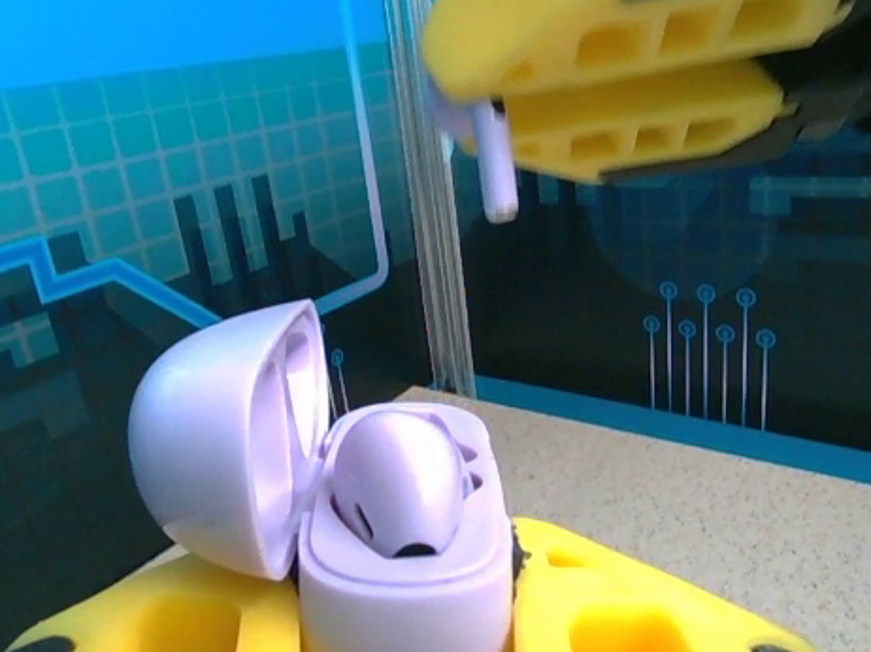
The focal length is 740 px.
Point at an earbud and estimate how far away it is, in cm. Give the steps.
Location: (396, 466)
Edges: (398, 411), (398, 556)
Size in pixels = 556 − 411 = 145 px
Real size ≈ 1.3 cm
Depth = focal length × real size ÷ size in pixels = 740 × 1.3 ÷ 145 = 6.6 cm
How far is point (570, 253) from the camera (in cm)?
79.1
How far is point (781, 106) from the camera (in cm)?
13.7
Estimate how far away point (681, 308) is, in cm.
73.1
